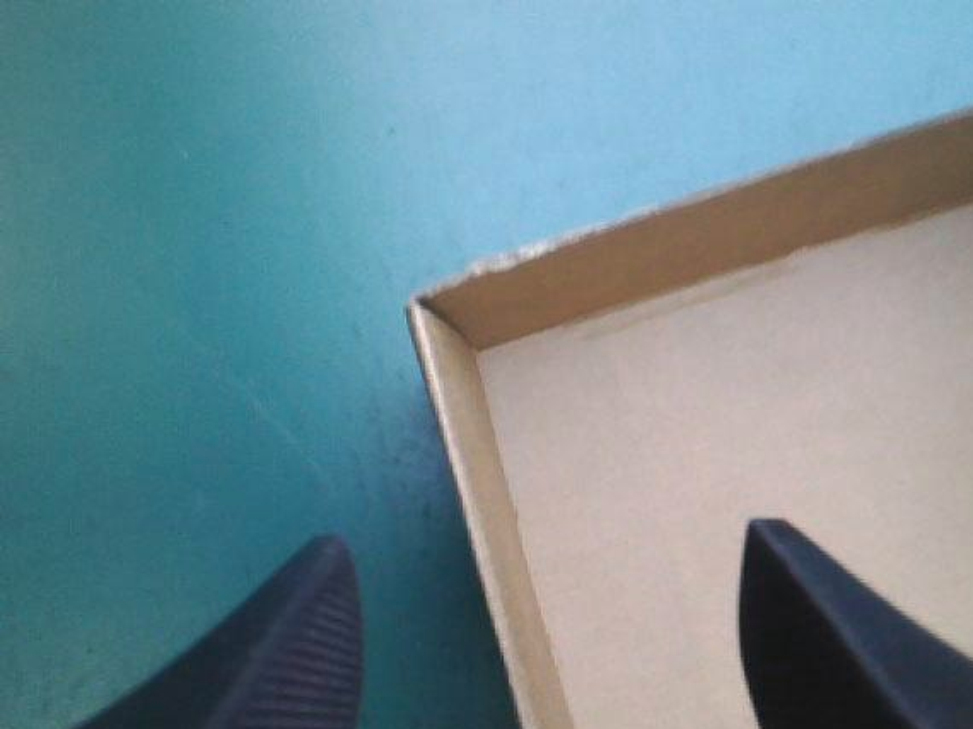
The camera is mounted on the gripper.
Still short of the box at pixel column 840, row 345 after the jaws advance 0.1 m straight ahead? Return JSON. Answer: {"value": true}
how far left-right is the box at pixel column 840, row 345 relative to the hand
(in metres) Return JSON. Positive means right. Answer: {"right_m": 0.118}
